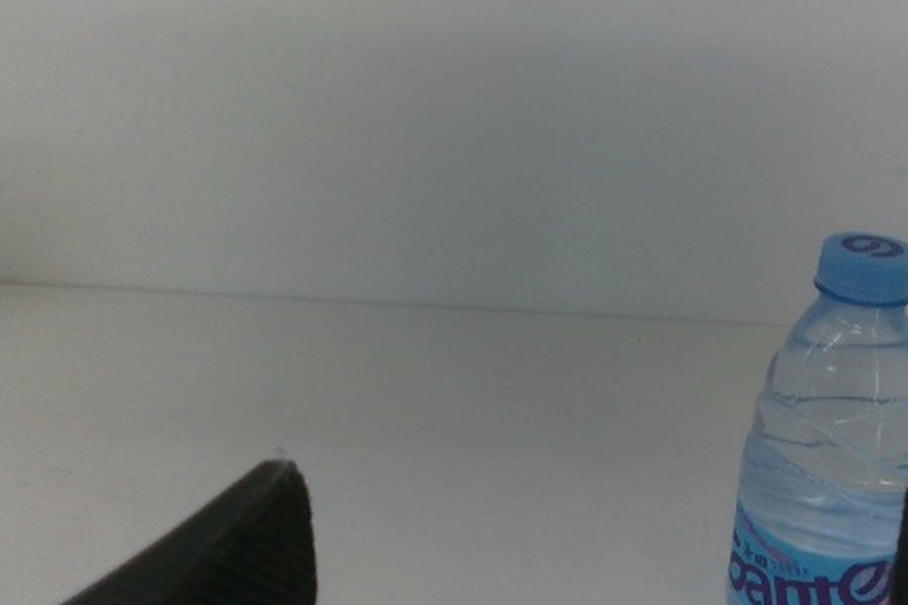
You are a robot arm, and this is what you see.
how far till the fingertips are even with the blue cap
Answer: 19.1 centimeters
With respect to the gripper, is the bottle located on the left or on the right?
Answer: right
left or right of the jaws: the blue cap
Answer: right
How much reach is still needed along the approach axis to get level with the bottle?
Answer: 18.5 centimeters
